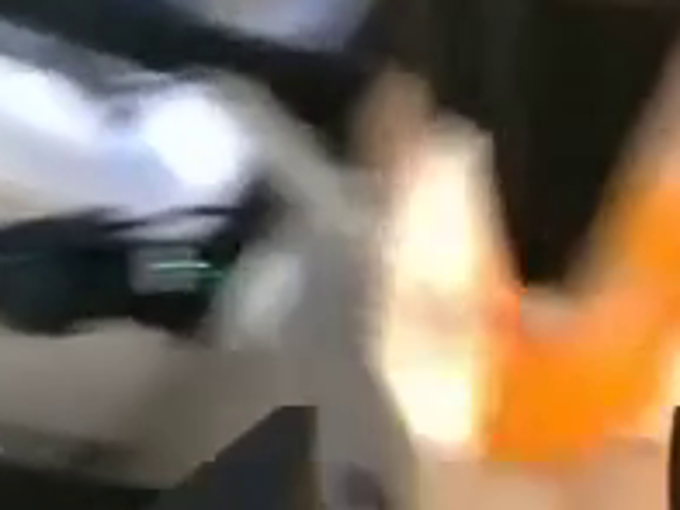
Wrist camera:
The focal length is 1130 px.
Comparing the spot at pixel [251, 85] with the spot at pixel [601, 119], the nearer to the camera is the spot at pixel [601, 119].
The Euclidean distance from the spot at pixel [133, 414] to the spot at pixel [286, 438] measures 381.3 cm.
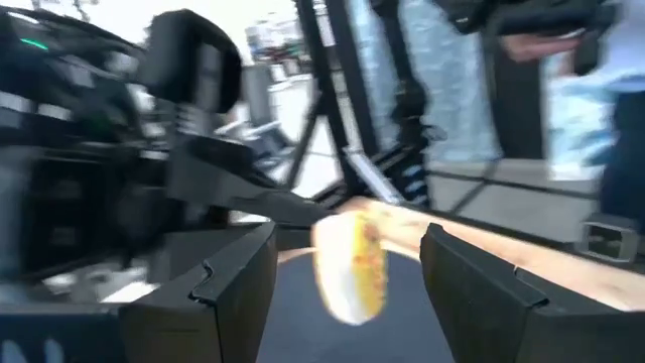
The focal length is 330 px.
Comparing the spot at pixel [229, 75] with the spot at pixel [438, 80], the nearer to the camera is the spot at pixel [229, 75].
The Euclidean distance from the spot at pixel [229, 193] to the spot at pixel [316, 305] measures 34.7 cm.
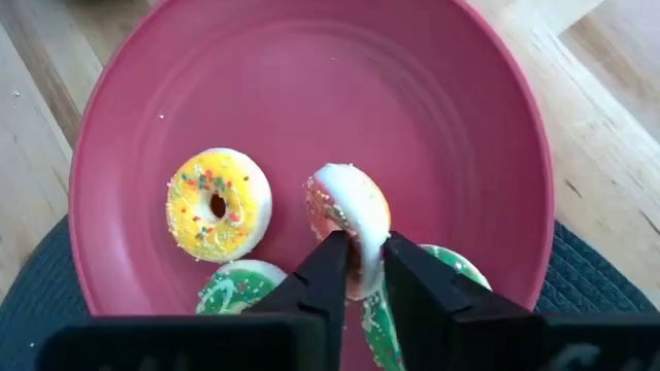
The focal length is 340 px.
Comparing the spot at pixel [64, 232] with the spot at pixel [253, 78], the nearer to the camera is the spot at pixel [253, 78].
The Euclidean distance from the spot at pixel [495, 195] to the spot at pixel [64, 232] measures 22.8 cm.
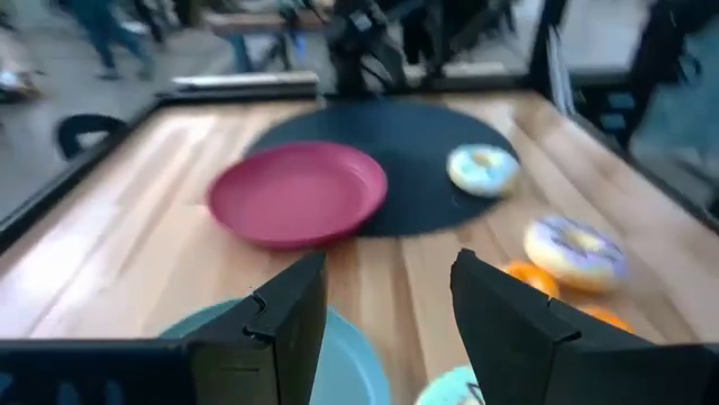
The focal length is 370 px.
Comparing the spot at pixel [266, 222] with the spot at pixel [33, 98], the nearer to the camera is the spot at pixel [266, 222].
The Euclidean distance from the spot at pixel [33, 98] to the spot at pixel [562, 316] measures 448.5 cm.
